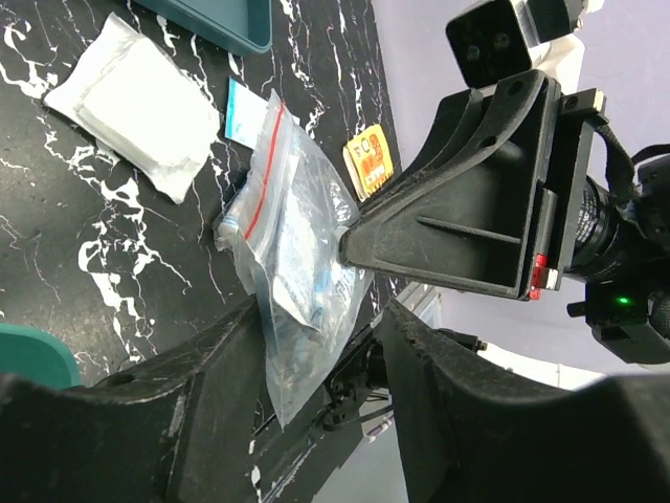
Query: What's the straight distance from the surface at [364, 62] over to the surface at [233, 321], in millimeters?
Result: They're about 576mm apart.
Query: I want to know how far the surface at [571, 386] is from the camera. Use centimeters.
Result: Somewhere near 42.1cm.
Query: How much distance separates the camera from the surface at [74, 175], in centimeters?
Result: Estimated at 26.4cm.
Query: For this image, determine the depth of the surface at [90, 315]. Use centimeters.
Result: Estimated at 26.8cm.
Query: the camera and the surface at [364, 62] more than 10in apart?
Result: yes
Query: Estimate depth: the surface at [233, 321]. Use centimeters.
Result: About 11.7cm from the camera.
